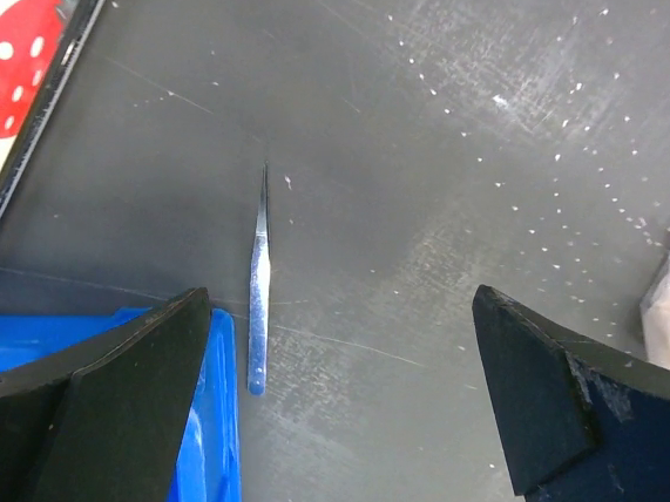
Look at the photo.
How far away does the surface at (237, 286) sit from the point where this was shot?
230 millimeters
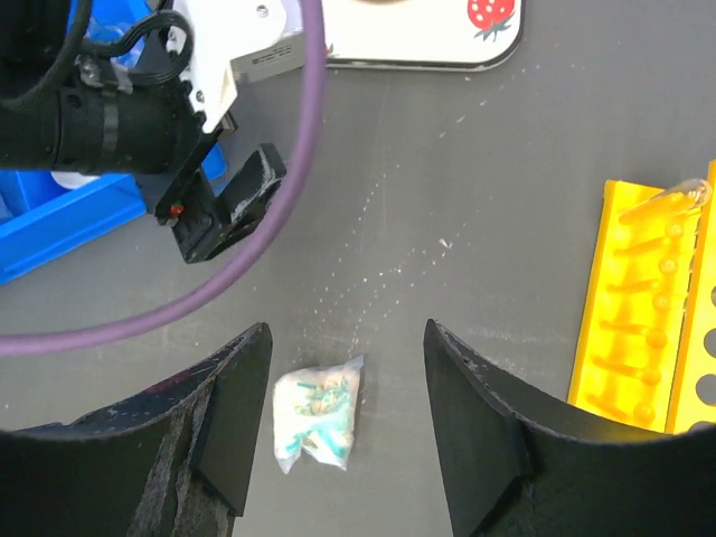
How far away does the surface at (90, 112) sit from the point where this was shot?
201 millimeters
